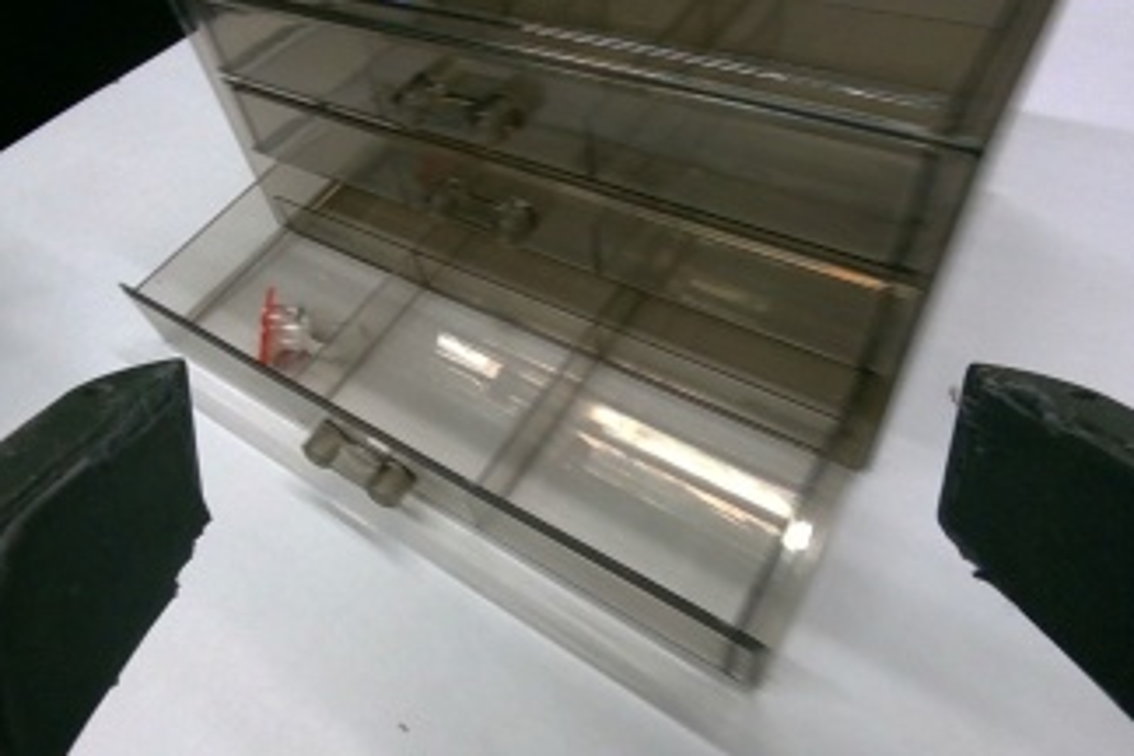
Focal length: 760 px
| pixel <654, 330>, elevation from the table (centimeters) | 2.4 |
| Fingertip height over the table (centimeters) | 10.2 |
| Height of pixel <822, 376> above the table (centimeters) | 3.2 |
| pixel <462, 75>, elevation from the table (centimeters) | 9.3 |
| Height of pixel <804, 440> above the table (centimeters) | 0.0 |
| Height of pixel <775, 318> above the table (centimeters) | 4.7 |
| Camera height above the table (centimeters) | 19.1 |
